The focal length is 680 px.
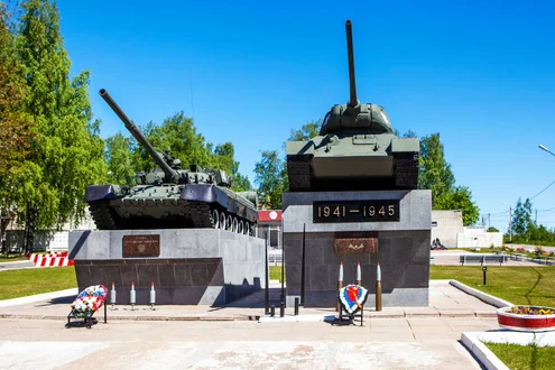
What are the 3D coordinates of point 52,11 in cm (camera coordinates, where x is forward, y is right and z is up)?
(4706, -1574, 1210)

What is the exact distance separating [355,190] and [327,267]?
251 centimetres

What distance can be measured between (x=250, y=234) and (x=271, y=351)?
51.4ft

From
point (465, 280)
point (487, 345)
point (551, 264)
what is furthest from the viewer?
point (551, 264)

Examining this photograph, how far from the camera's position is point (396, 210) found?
16285 millimetres

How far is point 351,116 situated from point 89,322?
816 cm

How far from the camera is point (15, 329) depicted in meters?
13.6

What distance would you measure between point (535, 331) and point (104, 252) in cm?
1166

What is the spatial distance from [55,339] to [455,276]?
2032 centimetres

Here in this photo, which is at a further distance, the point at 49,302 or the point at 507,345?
the point at 49,302

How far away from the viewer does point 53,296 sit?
2062cm

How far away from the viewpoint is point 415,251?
16.3 metres

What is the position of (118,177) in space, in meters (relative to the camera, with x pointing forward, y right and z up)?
(71.09, -16.73, 0.77)

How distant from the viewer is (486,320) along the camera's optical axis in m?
13.7

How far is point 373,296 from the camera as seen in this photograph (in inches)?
643

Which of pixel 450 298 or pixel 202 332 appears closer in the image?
pixel 202 332

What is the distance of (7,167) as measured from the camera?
3508cm

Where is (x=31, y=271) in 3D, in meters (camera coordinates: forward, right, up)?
(34.28, -12.47, -4.42)

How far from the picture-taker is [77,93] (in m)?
48.1

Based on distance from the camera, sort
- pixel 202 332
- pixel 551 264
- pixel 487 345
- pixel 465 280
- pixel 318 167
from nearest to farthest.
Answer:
1. pixel 487 345
2. pixel 202 332
3. pixel 318 167
4. pixel 465 280
5. pixel 551 264

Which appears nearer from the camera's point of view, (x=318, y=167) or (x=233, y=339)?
(x=233, y=339)

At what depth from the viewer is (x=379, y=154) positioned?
635 inches

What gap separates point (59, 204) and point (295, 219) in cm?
3414
